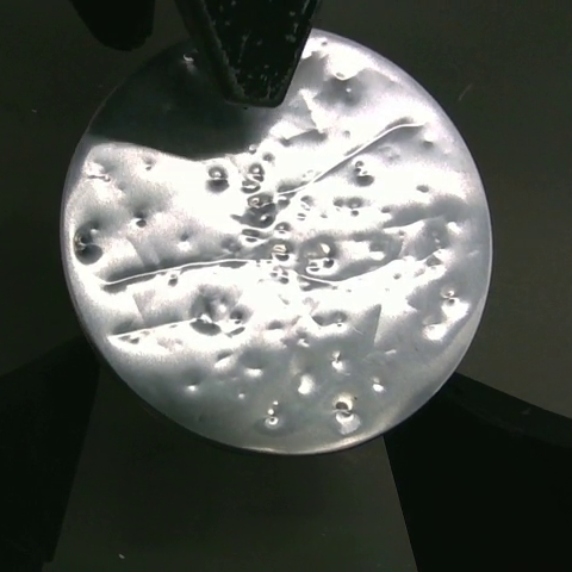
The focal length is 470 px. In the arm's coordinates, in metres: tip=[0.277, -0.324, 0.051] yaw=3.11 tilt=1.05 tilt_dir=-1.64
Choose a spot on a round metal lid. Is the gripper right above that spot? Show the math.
Round metal lid: pixel (277, 268)
Where the gripper would land: (231, 346)
Gap right in the picture ≈ 0.004 m
Gap up in the picture ≈ 0.011 m
Picture right, in the arm's axes = (cos(yaw), sin(yaw)) = (cos(3.11), sin(3.11)) = (-1.000, 0.032)
Picture up, in the arm's axes = (-sin(yaw), cos(yaw)) = (-0.032, -1.000)
Move = gap right × picture right + gap up × picture up = 0.004 × (-1.000, 0.032) + 0.011 × (-0.032, -1.000) = (-0.004, -0.011) m
New position = tip + move = (0.277, -0.324) + (-0.004, -0.011) = (0.273, -0.335) m
Distance to move = √((-0.004)² + (-0.011)²) = 0.012 m
Lined up (within 0.02 m)? 0.012 < 0.02, so yes
